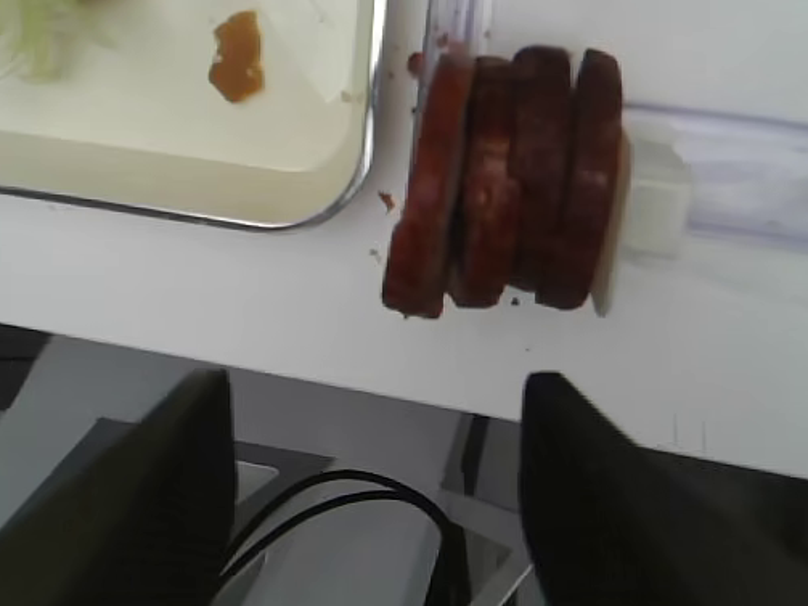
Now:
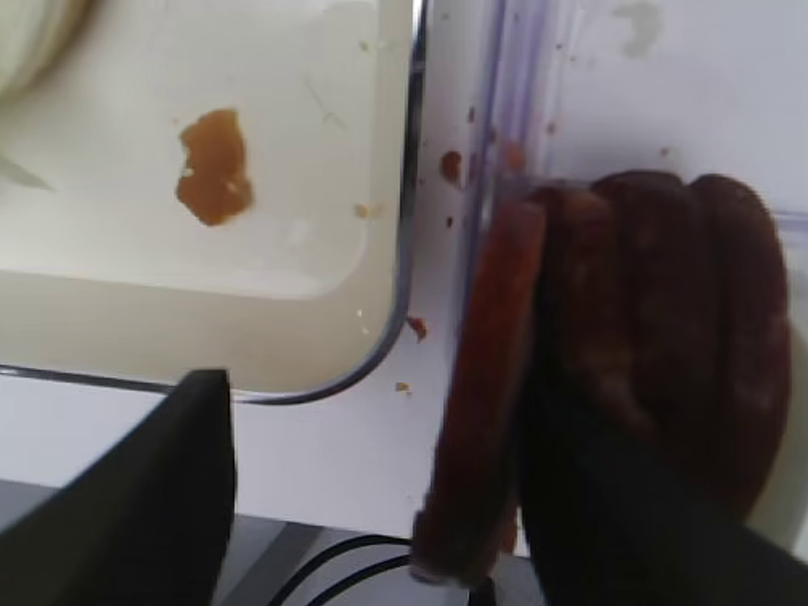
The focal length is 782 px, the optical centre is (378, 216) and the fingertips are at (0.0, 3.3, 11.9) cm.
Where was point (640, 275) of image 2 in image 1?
[518, 92]
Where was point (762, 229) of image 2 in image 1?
[611, 72]
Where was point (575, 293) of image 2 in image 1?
[477, 102]
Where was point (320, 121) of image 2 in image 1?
[317, 23]
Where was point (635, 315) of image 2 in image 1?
[513, 118]
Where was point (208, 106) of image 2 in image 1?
[236, 9]
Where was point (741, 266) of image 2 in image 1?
[591, 90]
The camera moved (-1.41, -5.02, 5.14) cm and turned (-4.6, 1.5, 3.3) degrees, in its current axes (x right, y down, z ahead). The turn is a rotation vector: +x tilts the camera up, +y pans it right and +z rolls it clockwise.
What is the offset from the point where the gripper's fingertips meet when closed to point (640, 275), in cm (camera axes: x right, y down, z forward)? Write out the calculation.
Match in image 1: (518, 92)
Lens distortion: small
With the camera's turn undone = (518, 92) rotated by (4.6, -1.5, -3.3) degrees = (490, 20)
Disparity in y = 20 - 275 = -255 px
Pixels from centre = 20 - 216 = -196 px
Depth = (focal length * move down - pixels from centre * move ahead) / disparity = (782 * (-5.02) - (-196) * 5.14) / (-255) = (-3925.64 - (-1007.44)) / (-255) = -2918.2 / (-255) = 11.4 cm
Right of the camera = (x - centre x) * depth / focal length = (640 - 378) * 11.4 / 782 = 3.8 cm
Down from the camera = (y - centre y) * depth / focal length = (275 - 216) * 11.4 / 782 = 0.9 cm
Offset = (right, down, depth) - fingertips = (3.8, 0.9, 11.4) - (0.0, 3.3, 11.9) = (3.8, -2.4, -0.5) cm
Would closing now pinch that exact spot? no
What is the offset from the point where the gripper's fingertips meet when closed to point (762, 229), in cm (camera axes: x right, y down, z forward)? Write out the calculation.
Match in image 1: (611, 72)
Lens distortion: small
With the camera's turn undone = (611, 72) rotated by (4.6, -1.5, -3.3) degrees = (582, -6)
Disparity in y = -6 - 229 = -235 px
Pixels from centre = -6 - 216 = -222 px
Depth = (focal length * move down - pixels from centre * move ahead) / disparity = (782 * (-5.02) - (-222) * 5.14) / (-235) = (-3925.64 - (-1141.08)) / (-235) = -2784.56 / (-235) = 11.8 cm
Right of the camera = (x - centre x) * depth / focal length = (762 - 378) * 11.8 / 782 = 5.8 cm
Down from the camera = (y - centre y) * depth / focal length = (229 - 216) * 11.8 / 782 = 0.2 cm
Offset = (right, down, depth) - fingertips = (5.8, 0.2, 11.8) - (0.0, 3.3, 11.9) = (5.8, -3.1, -0.1) cm
Would closing now pinch that exact spot? no
